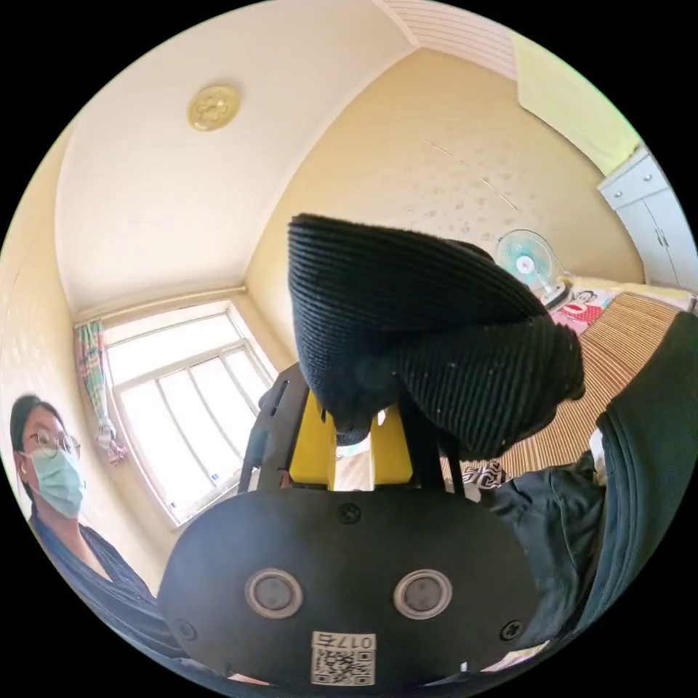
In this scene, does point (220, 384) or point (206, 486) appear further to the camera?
point (220, 384)

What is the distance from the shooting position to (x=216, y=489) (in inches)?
59.95

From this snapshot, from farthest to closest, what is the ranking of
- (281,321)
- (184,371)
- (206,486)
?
(281,321) > (184,371) > (206,486)

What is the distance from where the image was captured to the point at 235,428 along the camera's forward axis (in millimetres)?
2073

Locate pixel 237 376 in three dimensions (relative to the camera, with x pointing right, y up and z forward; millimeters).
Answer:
(-1462, -275, 2478)

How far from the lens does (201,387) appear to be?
6.850 feet

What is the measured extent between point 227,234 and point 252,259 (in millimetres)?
631

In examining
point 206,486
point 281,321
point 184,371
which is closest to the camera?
point 206,486

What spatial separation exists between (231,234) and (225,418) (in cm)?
237.9

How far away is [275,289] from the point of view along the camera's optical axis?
2.715 meters

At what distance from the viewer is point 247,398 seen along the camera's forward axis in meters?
2.382

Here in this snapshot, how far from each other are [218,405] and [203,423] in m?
0.291

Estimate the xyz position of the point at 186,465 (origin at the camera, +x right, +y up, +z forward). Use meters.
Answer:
(-1.623, -1.107, 1.497)

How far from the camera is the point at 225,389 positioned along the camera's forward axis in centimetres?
227.6

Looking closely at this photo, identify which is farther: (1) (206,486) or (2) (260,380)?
(2) (260,380)

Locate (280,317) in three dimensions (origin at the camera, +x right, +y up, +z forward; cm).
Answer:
(-97.1, 54.7, 282.3)

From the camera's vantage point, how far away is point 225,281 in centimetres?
282.9

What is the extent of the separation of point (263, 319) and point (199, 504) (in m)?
2.562

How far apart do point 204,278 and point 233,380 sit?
1.592m

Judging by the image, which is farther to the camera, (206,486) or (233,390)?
(233,390)

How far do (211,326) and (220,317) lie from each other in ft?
0.778

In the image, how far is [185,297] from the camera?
7.279 ft

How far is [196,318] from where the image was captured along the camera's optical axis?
2.523m
